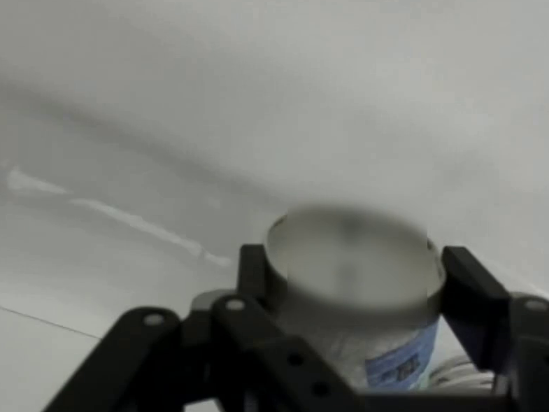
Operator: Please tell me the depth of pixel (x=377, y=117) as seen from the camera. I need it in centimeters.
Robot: 26.1
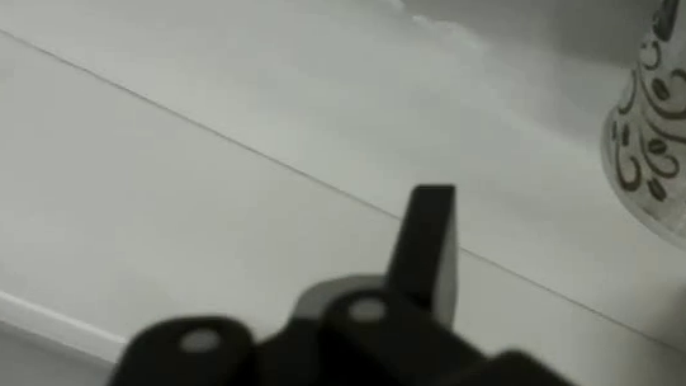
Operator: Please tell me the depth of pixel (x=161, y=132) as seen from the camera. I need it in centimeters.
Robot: 42.3
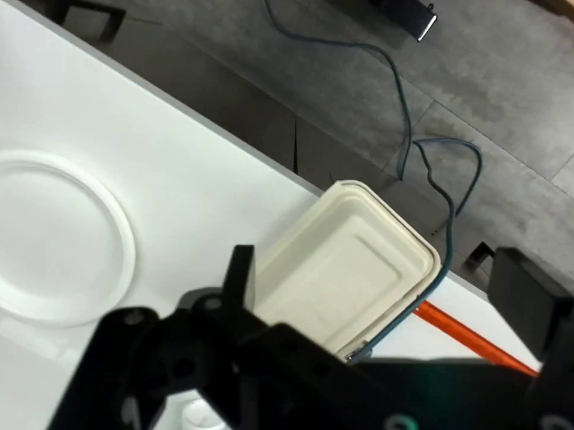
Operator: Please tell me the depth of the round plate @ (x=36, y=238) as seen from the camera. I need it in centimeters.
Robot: 52.7
